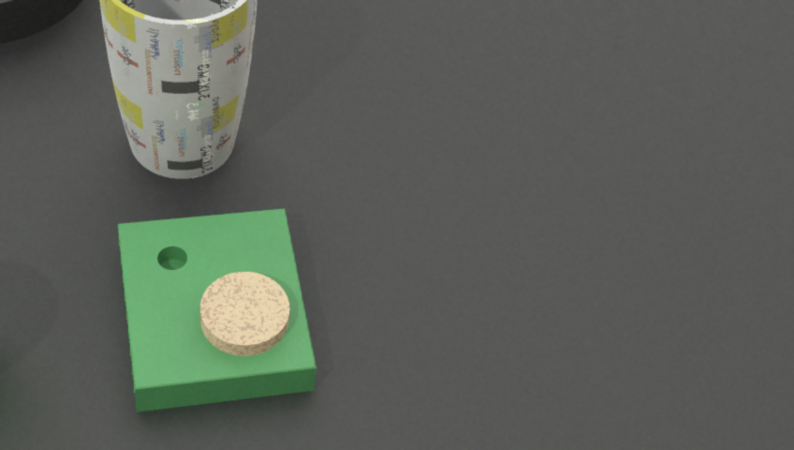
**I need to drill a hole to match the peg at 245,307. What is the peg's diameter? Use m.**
0.03 metres

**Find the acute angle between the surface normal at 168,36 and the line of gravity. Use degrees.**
89°

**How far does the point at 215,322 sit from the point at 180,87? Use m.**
0.09 metres

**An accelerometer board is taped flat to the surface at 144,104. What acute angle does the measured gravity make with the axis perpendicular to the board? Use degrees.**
85°

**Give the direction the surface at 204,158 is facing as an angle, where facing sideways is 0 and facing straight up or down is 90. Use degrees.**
8°

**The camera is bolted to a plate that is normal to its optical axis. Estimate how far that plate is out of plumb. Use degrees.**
51°

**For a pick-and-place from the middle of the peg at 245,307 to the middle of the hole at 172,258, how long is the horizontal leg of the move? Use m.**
0.04 metres

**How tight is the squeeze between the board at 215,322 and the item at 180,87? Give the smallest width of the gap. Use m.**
0.03 metres

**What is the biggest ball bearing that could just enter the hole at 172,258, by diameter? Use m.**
0.01 metres

